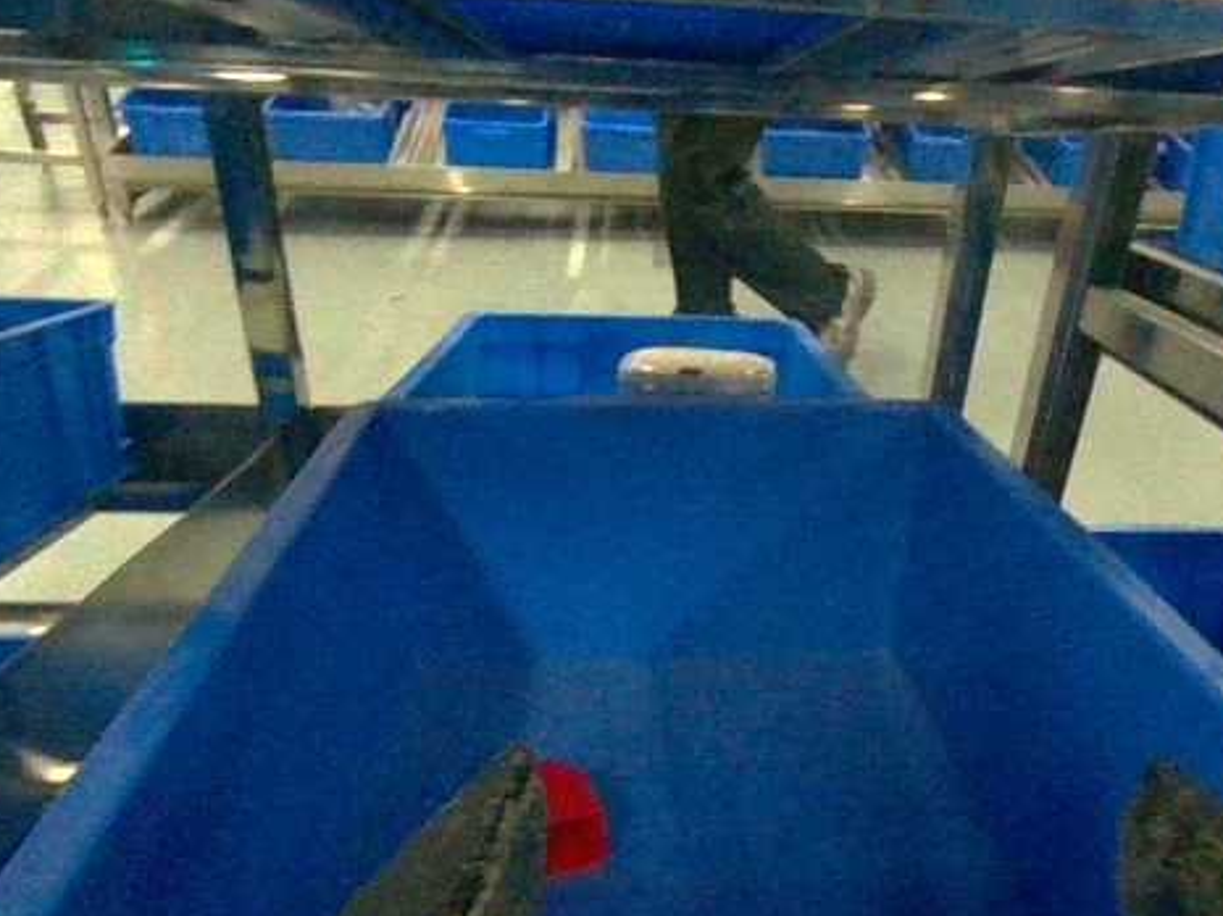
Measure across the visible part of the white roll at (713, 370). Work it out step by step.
Physical span ≈ 13.1 cm
Endpoints: (619, 369), (774, 372)
Apparent span = sqrt((774 - 619)^2 + (372 - 369)^2) = 155 px
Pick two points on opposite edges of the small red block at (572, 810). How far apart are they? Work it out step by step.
Physical span ≈ 5.1 cm
Endpoints: (569, 765), (578, 872)
Apparent span = sqrt((578 - 569)^2 + (872 - 765)^2) = 107 px
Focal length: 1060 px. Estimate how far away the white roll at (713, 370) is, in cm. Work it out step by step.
Depth = focal length * physical span / apparent span = 1060 * 13.1 / 155 = 89.6 cm
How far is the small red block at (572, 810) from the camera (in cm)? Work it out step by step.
Depth = focal length * physical span / apparent span = 1060 * 5.1 / 107 = 50.5 cm
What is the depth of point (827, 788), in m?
0.572
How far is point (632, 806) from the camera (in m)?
0.548
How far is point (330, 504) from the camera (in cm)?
48.6
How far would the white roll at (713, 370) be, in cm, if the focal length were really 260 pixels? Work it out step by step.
Depth = focal length * physical span / apparent span = 260 * 13.1 / 155 = 22.0 cm
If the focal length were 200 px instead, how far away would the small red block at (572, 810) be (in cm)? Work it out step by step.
Depth = focal length * physical span / apparent span = 200 * 5.1 / 107 = 9.5 cm
